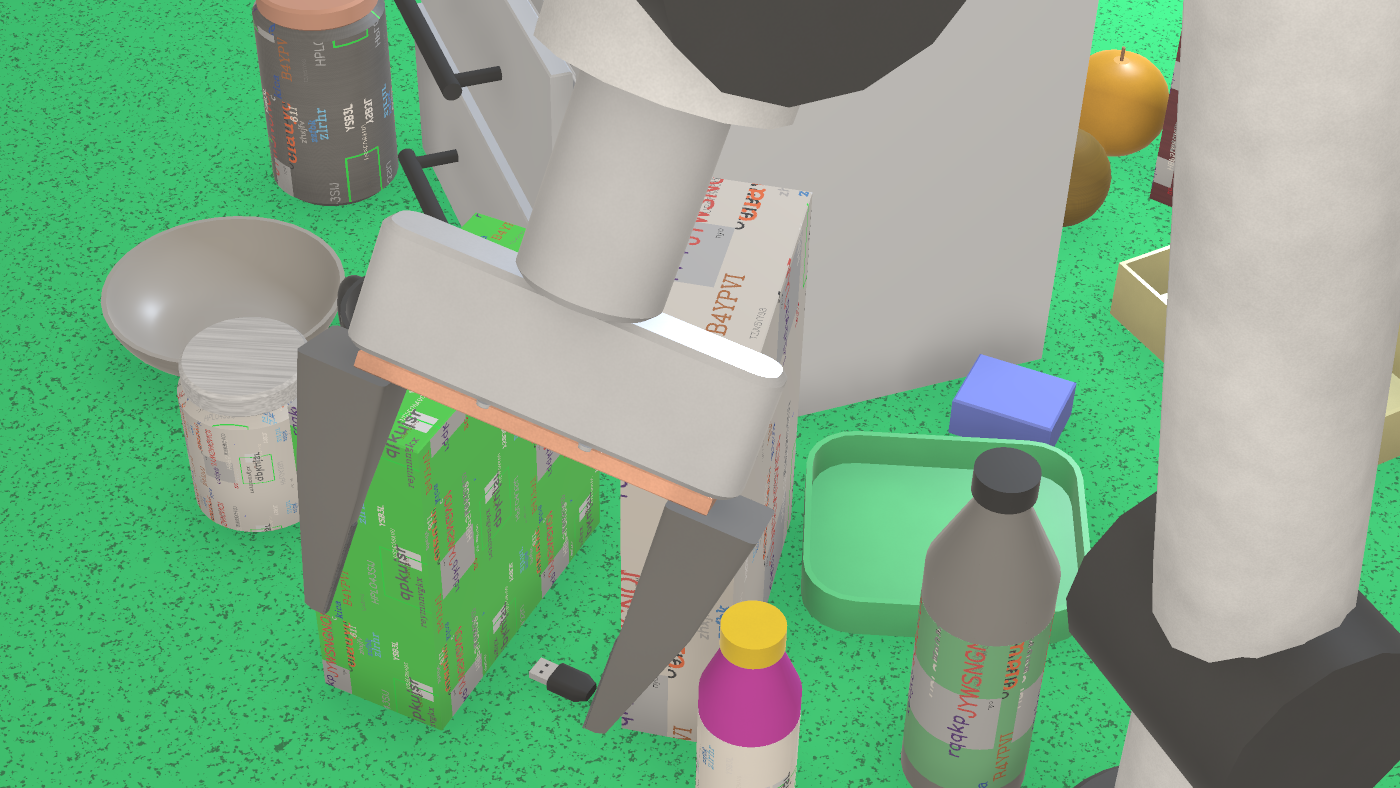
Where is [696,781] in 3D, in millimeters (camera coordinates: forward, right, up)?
(1047, -2, -185)

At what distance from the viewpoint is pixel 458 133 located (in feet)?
4.44

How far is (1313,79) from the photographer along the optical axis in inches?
25.99

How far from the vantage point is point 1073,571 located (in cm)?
120.1

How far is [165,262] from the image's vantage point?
1.36 m

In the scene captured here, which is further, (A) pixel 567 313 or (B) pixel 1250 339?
(B) pixel 1250 339

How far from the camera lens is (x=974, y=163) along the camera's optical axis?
1221 millimetres

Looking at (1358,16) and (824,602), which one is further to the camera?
(824,602)

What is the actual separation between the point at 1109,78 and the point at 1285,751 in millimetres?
701

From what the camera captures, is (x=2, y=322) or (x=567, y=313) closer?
(x=567, y=313)

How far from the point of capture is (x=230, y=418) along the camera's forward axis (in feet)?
3.80

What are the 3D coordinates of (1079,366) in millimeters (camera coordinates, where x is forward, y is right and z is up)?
(1338, 232, 17)

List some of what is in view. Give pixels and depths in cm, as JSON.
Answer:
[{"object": "block", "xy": [1011, 403], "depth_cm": 127.0}, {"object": "bowl", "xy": [218, 283], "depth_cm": 137.0}]

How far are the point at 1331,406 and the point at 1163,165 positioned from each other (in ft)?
2.35

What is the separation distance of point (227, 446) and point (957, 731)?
41.6cm

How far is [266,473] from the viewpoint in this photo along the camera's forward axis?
1181mm

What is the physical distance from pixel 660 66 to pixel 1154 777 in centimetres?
46.7

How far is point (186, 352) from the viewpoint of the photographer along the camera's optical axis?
1.17 m
